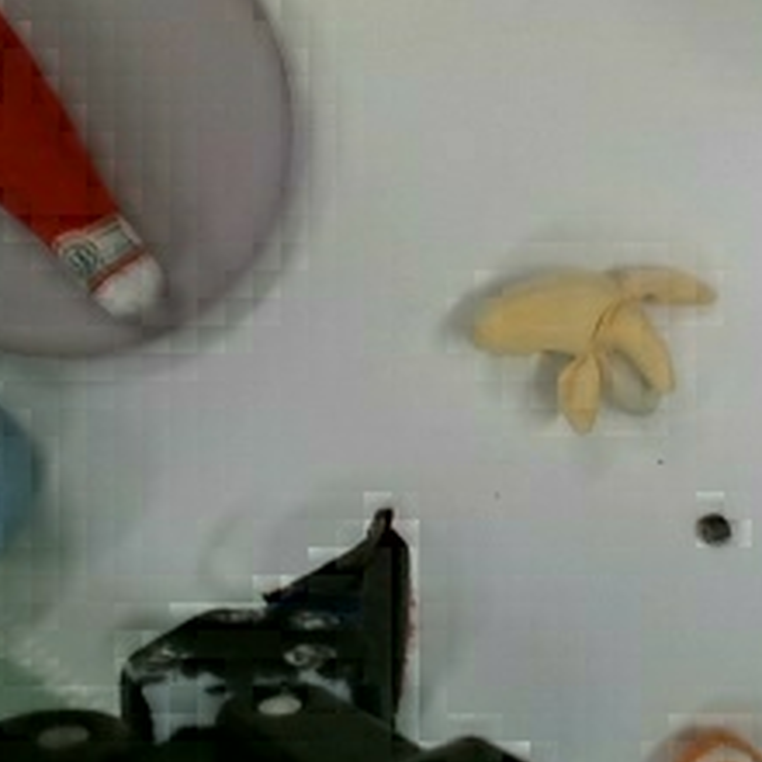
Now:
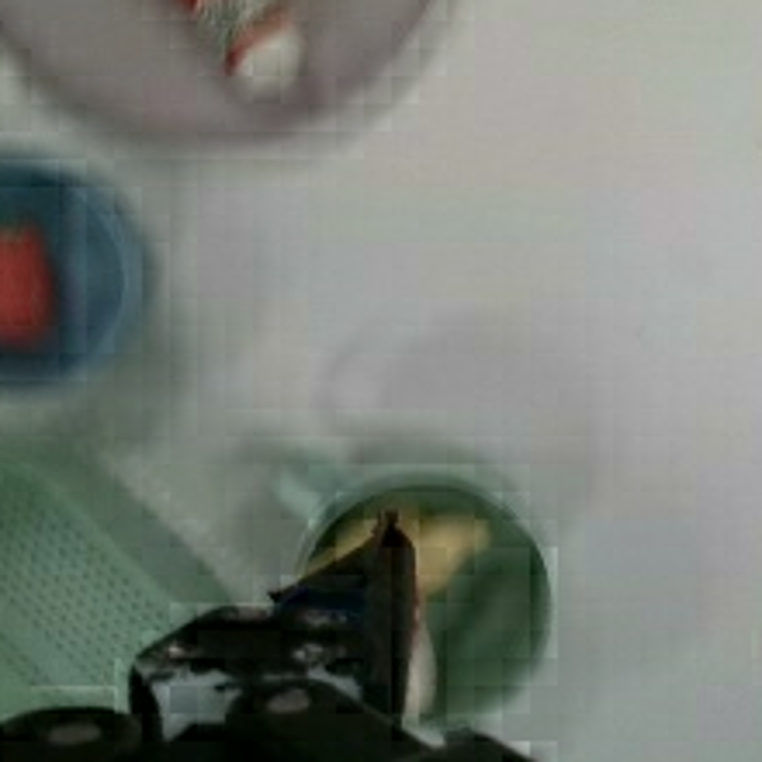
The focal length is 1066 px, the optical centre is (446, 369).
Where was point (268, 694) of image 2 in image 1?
on the gripper
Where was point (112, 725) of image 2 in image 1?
on the gripper
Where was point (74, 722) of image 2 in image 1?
on the gripper
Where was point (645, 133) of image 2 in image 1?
out of view
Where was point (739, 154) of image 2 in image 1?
out of view
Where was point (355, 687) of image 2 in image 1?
on the gripper
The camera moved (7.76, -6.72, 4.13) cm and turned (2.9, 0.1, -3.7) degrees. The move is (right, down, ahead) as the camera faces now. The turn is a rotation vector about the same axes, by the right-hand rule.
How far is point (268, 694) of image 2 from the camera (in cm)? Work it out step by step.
Match in image 1: it moves with the camera, so can't triangulate
Depth by eye: about 10.4 cm
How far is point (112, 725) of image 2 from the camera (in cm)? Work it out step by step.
Match in image 1: it moves with the camera, so can't triangulate
Depth by eye: about 9.6 cm
